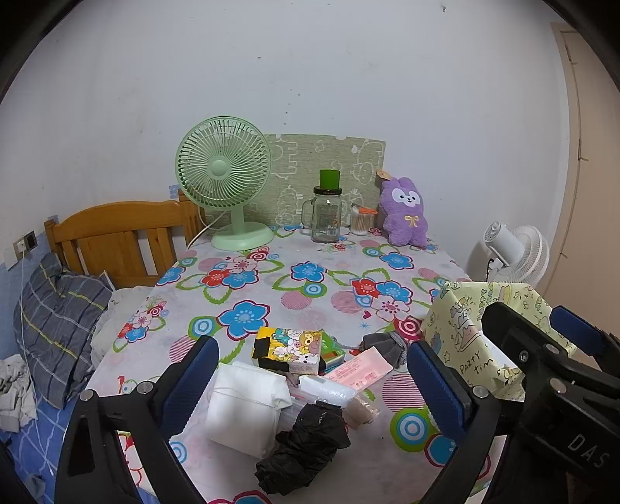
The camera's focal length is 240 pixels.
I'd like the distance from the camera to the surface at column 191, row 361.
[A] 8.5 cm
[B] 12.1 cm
A
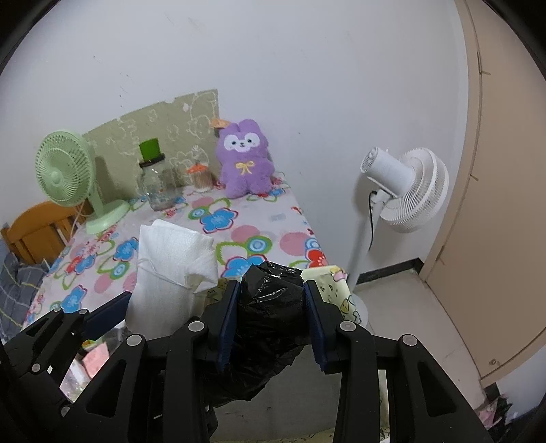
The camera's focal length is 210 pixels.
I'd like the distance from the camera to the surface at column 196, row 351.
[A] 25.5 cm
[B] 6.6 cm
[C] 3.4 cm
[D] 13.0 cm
B
